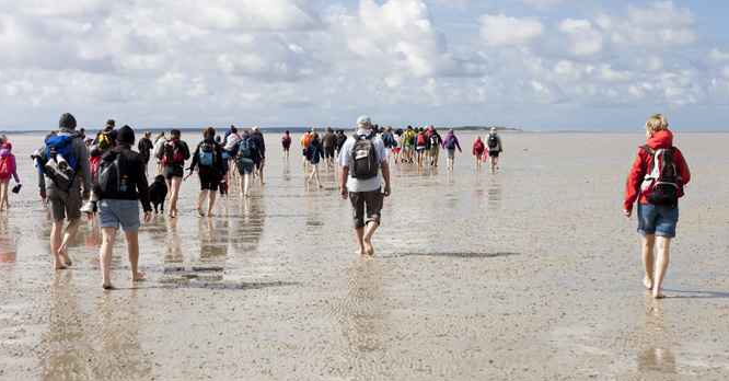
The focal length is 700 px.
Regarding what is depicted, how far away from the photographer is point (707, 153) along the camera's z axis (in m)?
41.2

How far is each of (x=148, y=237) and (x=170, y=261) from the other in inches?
88.1

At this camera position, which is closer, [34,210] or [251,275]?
[251,275]

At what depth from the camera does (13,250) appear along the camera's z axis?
10156mm

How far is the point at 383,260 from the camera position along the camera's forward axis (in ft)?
30.2

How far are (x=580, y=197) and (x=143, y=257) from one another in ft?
35.6

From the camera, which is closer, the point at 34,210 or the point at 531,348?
the point at 531,348

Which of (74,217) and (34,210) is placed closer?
(74,217)

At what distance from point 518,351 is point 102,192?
15.6 feet

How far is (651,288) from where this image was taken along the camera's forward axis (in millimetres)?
7340

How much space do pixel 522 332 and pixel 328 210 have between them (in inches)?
362

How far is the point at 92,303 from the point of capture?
6984 mm

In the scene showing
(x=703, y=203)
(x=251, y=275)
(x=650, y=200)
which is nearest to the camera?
(x=650, y=200)

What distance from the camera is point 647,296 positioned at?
7.11 meters

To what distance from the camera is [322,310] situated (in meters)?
6.68

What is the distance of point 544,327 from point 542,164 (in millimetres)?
26751

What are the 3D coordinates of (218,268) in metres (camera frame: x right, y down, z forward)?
(-1.83, 0.98, 8.74)

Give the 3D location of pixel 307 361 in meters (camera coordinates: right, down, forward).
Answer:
(-0.43, 1.28, 5.23)

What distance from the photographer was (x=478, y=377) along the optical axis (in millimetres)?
4910

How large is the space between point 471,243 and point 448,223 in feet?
7.03

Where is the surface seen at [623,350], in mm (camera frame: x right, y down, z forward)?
(1997, 1237, 5391)

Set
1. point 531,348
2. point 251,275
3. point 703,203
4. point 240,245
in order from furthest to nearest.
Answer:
1. point 703,203
2. point 240,245
3. point 251,275
4. point 531,348

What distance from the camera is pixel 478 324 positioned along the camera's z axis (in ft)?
20.2
